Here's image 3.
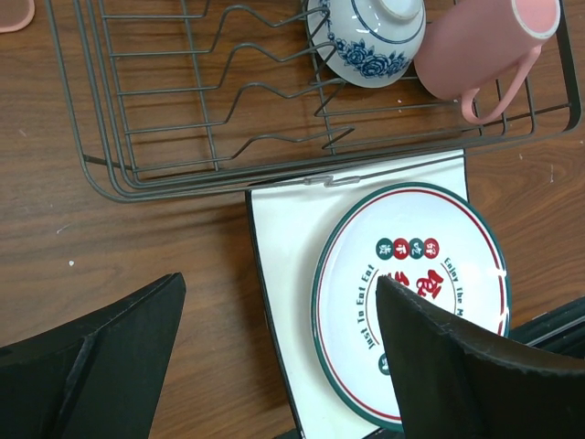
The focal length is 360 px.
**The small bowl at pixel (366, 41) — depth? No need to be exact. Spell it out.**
Thirty centimetres.

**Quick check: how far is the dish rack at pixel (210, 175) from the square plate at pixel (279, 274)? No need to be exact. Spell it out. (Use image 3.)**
Eleven centimetres.

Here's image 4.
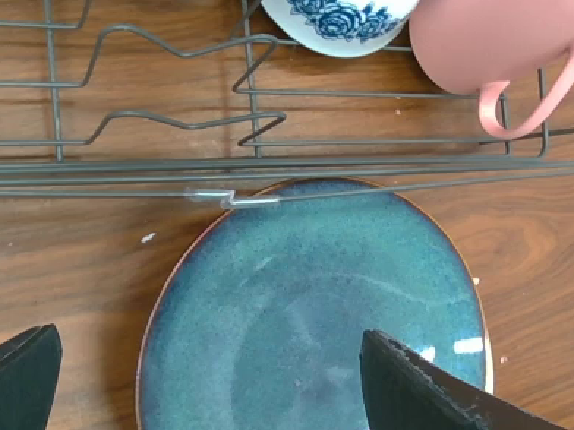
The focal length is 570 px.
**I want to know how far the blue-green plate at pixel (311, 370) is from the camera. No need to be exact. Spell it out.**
Thirty-two centimetres.

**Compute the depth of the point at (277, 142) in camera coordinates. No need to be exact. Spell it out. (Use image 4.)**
Thirty-six centimetres.

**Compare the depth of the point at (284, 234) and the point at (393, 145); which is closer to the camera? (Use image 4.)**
The point at (284, 234).

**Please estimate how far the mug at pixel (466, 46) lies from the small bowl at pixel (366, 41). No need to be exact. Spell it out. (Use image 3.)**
Nine centimetres.

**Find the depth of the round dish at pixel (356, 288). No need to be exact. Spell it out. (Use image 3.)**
Twenty-nine centimetres.

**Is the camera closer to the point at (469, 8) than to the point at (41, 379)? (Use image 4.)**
Nope.

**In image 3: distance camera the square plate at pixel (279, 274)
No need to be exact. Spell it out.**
Twenty-six centimetres.

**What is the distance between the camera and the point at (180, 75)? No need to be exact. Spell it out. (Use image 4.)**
Thirty-four centimetres.

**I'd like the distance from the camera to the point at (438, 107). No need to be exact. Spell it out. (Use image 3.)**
Forty-one centimetres.

